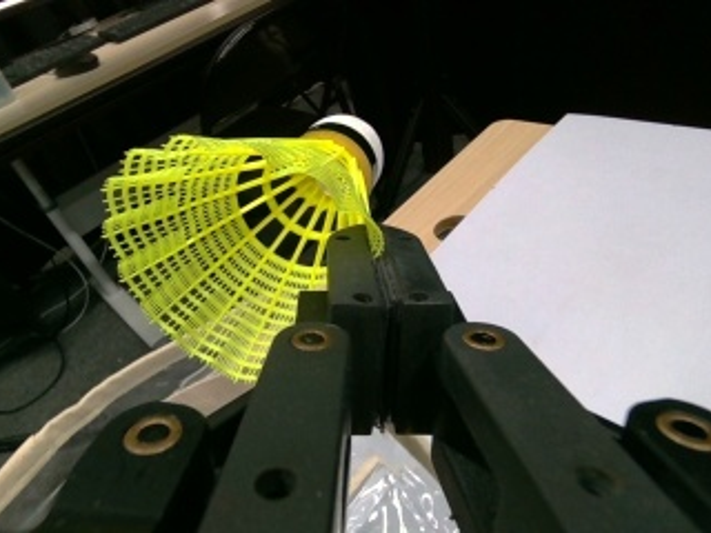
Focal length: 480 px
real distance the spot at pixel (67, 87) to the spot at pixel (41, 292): 37.5 inches
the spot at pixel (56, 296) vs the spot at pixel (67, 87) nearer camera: The spot at pixel (67, 87)
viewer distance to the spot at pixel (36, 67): 43.5 inches
